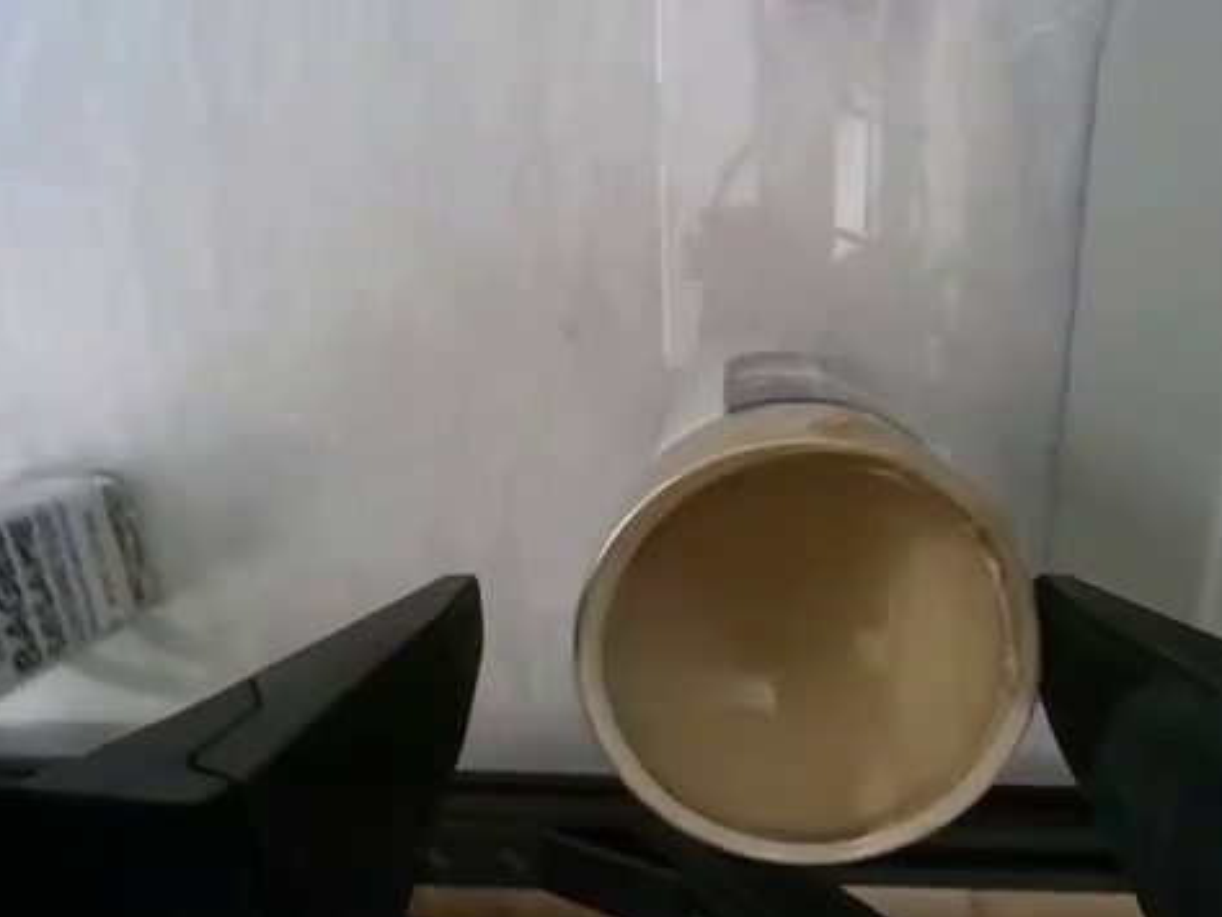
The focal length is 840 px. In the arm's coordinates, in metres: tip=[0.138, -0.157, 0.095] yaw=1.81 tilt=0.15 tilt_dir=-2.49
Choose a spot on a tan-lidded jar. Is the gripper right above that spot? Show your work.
Tan-lidded jar: at (804, 647)
Spot straight below the gripper: (764, 608)
Gap right in the image: about 0.006 m
Gap up in the image: about -0.006 m
Image right, in the arm's axes = (cos(yaw), sin(yaw)) = (cos(1.81), sin(1.81)) = (-0.237, 0.972)
Image up, in the arm's axes = (-sin(yaw), cos(yaw)) = (-0.972, -0.237)
Move = gap right * image right + gap up * image up = 0.006 * (-0.237, 0.972) + (-0.006) * (-0.972, -0.237) = (0.004, 0.007) m
New position = tip + move = (0.138, -0.157) + (0.004, 0.007) = (0.142, -0.150) m
Distance to move = sqrt(0.004^2 + 0.007^2) = 0.008 m
Lined up (within 0.02 m)? 0.008 < 0.02, so yes
